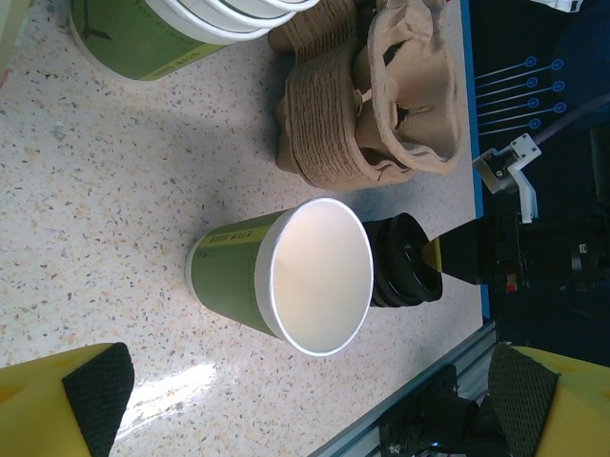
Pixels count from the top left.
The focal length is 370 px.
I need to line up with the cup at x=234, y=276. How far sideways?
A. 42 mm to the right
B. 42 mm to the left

B

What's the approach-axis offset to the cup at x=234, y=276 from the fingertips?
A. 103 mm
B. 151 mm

A

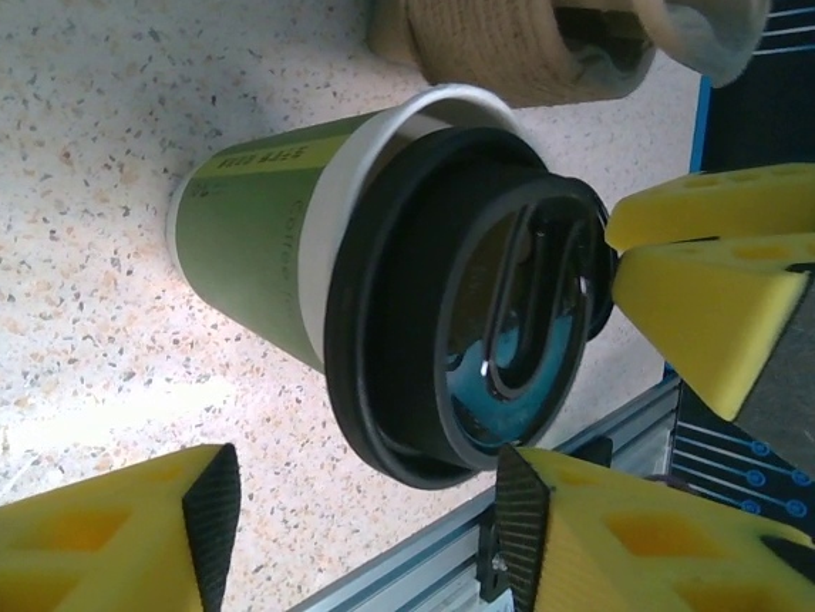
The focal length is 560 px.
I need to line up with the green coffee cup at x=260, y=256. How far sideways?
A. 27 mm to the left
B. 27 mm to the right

A

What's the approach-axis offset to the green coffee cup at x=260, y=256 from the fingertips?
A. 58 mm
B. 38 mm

A

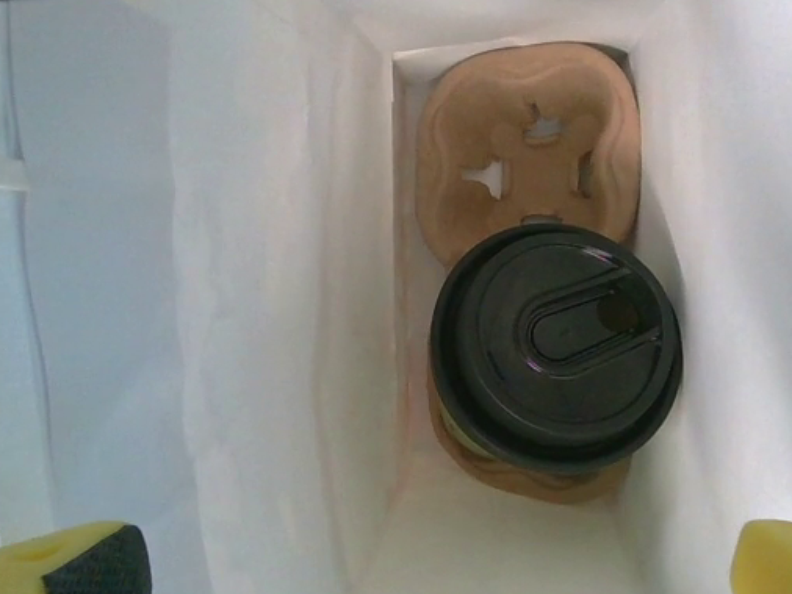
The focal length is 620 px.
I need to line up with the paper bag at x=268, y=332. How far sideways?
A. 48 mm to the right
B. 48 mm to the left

B

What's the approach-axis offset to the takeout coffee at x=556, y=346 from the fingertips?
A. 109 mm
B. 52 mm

A

